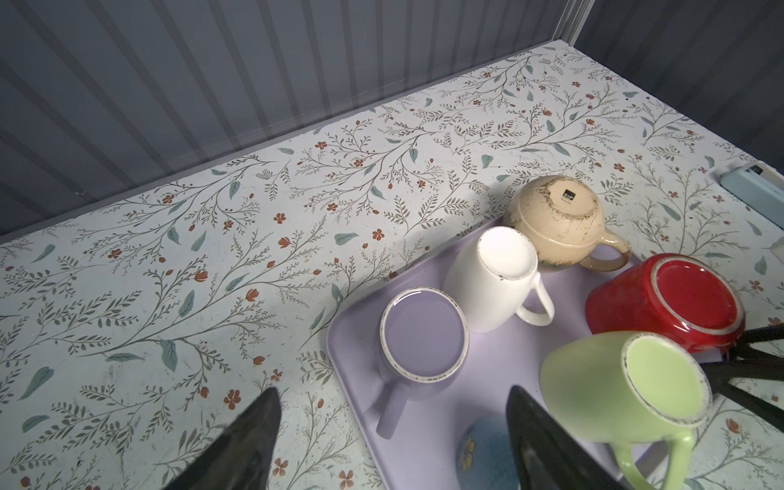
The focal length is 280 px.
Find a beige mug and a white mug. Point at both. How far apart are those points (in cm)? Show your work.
Beige mug: pixel (553, 211), depth ≈ 28.4 cm
White mug: pixel (491, 279), depth ≈ 23.7 cm
Offset in the image plane ≈ 10.1 cm
Depth offset = 28.4 - 23.7 = 4.7 cm
Total distance = √(offset in the image plane² + depth offset²) = √(10.1² + 4.7²) = 11.1 cm
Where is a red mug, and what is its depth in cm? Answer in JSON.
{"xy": [671, 298], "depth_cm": 24.6}
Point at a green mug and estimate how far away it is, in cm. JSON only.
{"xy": [624, 385], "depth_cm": 19.5}
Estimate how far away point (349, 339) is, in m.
0.307
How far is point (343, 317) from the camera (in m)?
0.316
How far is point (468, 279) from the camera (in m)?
0.259
